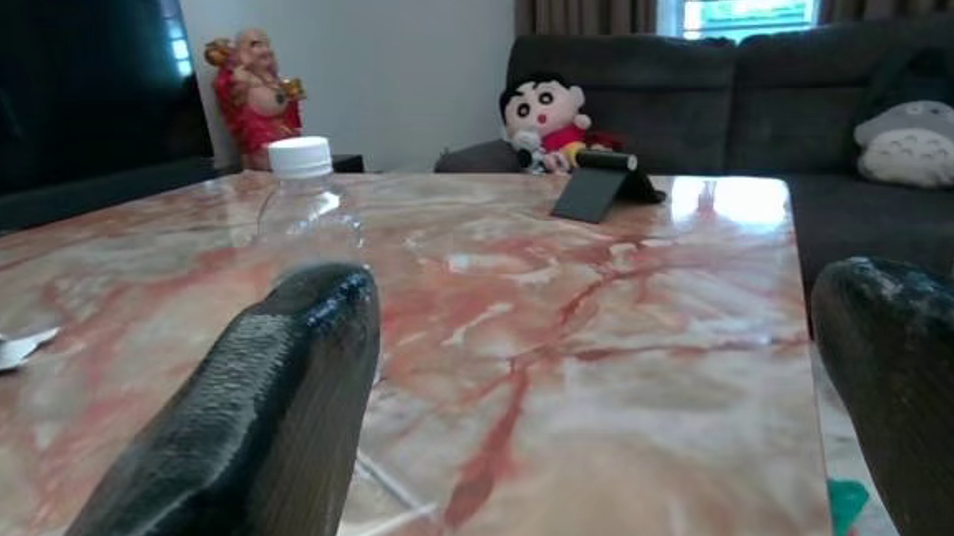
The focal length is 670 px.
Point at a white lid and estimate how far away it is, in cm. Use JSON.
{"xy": [301, 156], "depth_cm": 31.9}
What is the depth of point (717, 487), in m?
0.275
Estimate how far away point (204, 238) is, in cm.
70.8
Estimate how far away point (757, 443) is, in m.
0.302
